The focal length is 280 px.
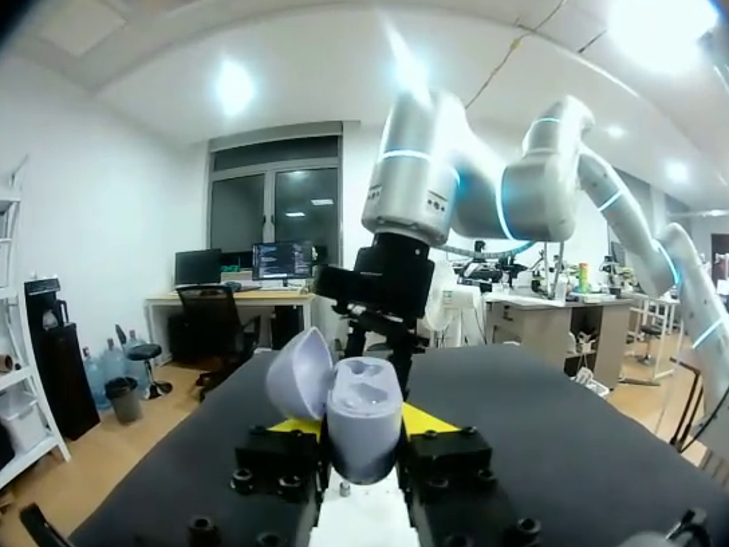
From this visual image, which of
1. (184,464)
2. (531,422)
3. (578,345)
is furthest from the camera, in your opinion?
(578,345)

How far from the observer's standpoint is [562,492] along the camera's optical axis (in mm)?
160

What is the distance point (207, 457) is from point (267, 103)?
2785 mm

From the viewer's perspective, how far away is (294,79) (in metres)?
1.884

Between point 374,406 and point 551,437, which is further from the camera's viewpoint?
point 551,437

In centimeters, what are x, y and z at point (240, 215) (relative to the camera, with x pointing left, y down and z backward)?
(142.8, -69.9, -300.9)

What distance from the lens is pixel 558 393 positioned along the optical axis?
36.8 centimetres

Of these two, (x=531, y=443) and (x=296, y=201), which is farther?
(x=296, y=201)

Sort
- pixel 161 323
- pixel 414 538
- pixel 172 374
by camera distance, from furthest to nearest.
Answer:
pixel 161 323
pixel 172 374
pixel 414 538

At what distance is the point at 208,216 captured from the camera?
2982 mm

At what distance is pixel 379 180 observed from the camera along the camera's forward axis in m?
0.280

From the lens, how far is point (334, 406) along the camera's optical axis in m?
0.083

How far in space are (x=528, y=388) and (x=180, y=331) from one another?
2.922 metres

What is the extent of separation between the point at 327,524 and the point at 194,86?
264.4cm

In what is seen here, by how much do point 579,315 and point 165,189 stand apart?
151.42 inches

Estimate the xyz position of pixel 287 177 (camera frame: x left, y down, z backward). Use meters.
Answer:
(0.858, -1.091, -2.973)

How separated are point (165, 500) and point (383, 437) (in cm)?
26.9

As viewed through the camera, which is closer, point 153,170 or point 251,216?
point 153,170

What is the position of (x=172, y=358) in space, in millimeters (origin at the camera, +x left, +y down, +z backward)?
(1961, 820, -2286)

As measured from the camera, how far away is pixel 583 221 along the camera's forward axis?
2.391 metres

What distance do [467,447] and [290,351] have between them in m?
0.067

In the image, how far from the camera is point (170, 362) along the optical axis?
2.233m

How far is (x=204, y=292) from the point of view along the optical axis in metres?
1.611
